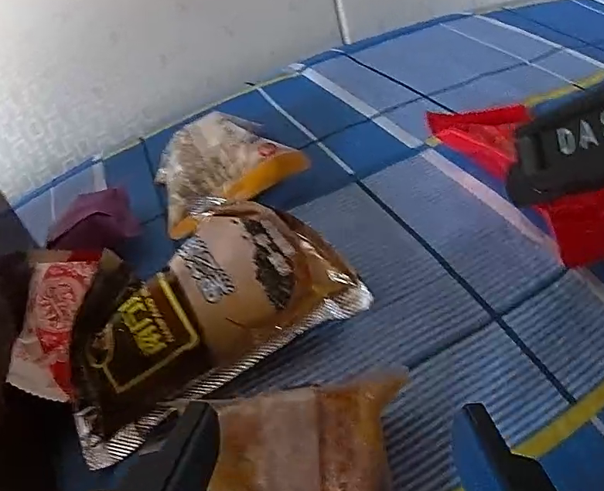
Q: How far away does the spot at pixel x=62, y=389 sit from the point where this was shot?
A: Approx. 6.5in.
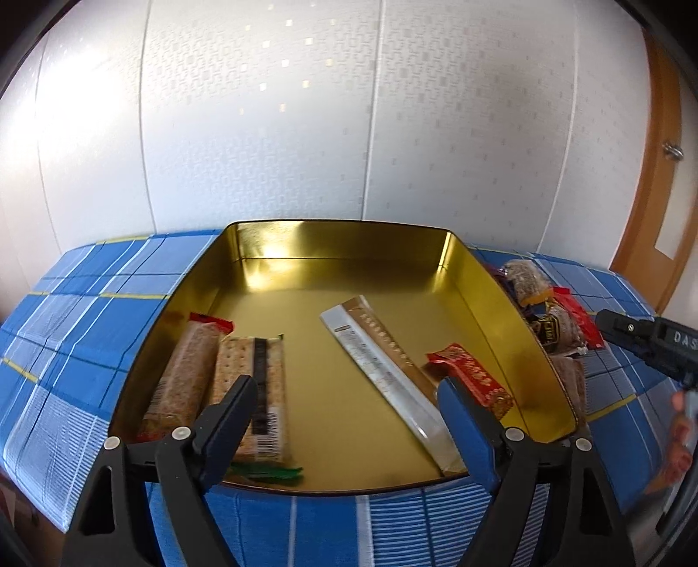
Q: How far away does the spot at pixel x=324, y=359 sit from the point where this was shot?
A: Approx. 8.2in.
